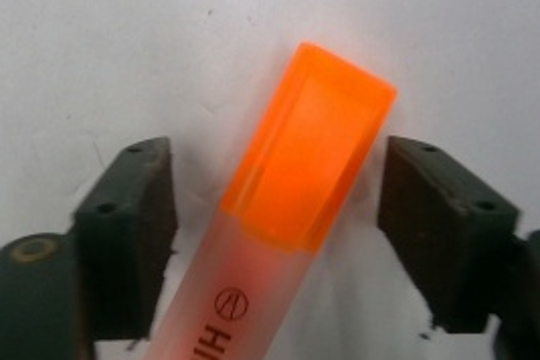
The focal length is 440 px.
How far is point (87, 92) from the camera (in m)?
0.102
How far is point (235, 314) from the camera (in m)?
0.094
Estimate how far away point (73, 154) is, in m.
0.104
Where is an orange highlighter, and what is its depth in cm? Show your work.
Pixel: (292, 183)
Edge pixels: (204, 239), (298, 286)
Apparent size = √((298 - 204)² + (286 - 239)²) = 105 px
True size ≈ 2.4 cm
Depth = focal length · true size / apparent size = 440 · 2.4 / 105 = 10.1 cm
